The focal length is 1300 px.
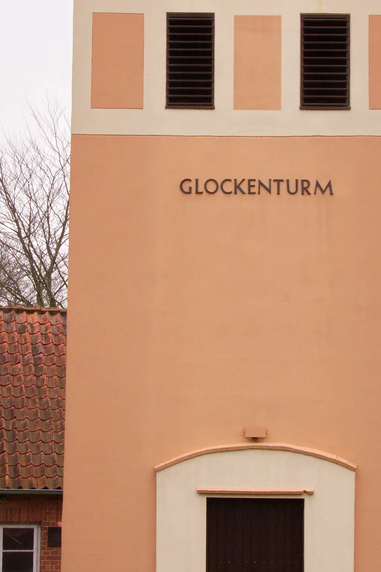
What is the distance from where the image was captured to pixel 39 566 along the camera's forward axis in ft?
73.3

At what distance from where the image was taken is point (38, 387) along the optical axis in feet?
77.4

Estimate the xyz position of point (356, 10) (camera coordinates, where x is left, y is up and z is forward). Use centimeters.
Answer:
(-200, 331, 1546)

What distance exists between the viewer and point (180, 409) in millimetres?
15031

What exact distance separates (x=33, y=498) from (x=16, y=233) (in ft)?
57.7

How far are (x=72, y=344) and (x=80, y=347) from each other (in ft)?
0.32

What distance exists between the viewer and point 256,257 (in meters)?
15.2

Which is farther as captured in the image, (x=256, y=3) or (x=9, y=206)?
(x=9, y=206)

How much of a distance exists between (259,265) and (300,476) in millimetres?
2442

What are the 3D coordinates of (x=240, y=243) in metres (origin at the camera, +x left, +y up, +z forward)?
(-0.58, 0.50, 15.20)

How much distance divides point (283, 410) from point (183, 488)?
4.72 feet

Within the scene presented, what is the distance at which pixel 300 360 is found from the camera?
1507cm

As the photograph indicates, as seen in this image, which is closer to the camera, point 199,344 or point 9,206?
point 199,344

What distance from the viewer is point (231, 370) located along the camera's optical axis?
15058 mm

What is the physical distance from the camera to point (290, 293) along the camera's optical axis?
1517 centimetres

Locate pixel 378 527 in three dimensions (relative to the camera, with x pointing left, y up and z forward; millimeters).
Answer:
(-2115, -2709, 14848)

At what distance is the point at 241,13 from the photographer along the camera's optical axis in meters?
15.5

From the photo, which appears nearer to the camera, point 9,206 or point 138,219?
point 138,219

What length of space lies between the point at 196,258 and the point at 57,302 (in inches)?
895

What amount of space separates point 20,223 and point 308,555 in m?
25.4

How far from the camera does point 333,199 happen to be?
1524 cm
